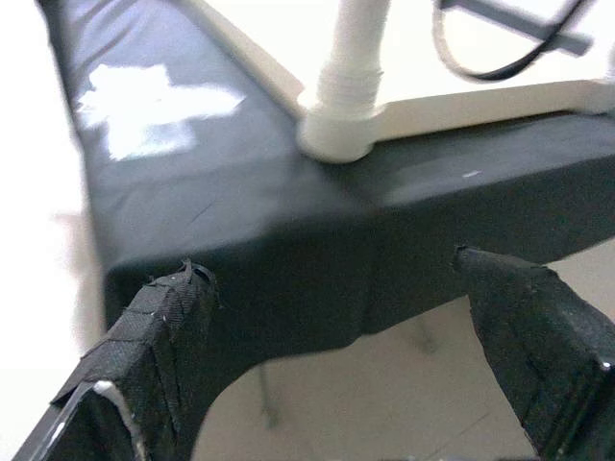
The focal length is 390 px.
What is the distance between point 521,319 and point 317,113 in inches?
8.65

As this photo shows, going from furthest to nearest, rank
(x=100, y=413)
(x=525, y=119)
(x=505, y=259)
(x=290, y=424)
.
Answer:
(x=290, y=424)
(x=525, y=119)
(x=505, y=259)
(x=100, y=413)

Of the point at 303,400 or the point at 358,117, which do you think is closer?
the point at 358,117

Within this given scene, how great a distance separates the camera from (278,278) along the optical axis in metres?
0.238

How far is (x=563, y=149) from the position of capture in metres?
0.353

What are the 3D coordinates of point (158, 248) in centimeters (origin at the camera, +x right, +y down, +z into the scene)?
(-7.9, 1.0, 20.7)

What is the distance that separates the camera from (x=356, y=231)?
0.823 feet

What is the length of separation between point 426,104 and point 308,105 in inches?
4.32

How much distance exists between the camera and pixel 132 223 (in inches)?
8.65

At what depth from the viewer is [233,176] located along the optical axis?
26.4cm

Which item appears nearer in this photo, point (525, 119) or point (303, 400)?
point (525, 119)

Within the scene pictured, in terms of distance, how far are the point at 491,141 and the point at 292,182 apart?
0.199 metres

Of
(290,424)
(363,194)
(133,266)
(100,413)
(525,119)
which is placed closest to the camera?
(100,413)

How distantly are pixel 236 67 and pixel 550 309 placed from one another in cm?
36.9

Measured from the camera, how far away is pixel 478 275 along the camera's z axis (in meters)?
0.094

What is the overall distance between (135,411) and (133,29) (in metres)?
0.429

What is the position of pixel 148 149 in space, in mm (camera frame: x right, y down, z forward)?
(-110, -55, 270)

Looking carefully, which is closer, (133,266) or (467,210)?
(133,266)

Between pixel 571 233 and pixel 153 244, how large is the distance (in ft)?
1.260

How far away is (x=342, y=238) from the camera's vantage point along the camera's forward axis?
0.814 feet

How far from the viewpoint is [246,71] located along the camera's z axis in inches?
14.82

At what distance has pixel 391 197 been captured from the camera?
0.877ft

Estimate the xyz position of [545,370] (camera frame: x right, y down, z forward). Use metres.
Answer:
(0.042, 0.025, 0.069)
